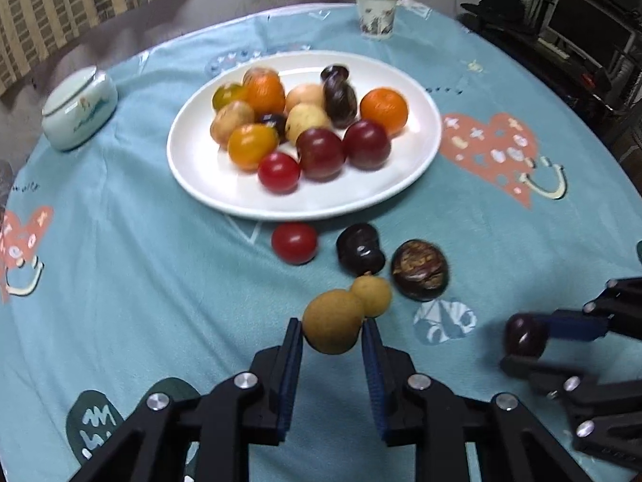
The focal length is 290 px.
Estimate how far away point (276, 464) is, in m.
0.141
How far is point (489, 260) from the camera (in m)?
0.208
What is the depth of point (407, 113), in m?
0.239
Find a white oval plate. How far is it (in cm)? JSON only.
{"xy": [202, 167], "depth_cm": 23.4}
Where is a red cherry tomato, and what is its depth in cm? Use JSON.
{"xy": [295, 240], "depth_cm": 19.1}
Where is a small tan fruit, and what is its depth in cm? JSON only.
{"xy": [331, 322], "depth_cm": 11.3}
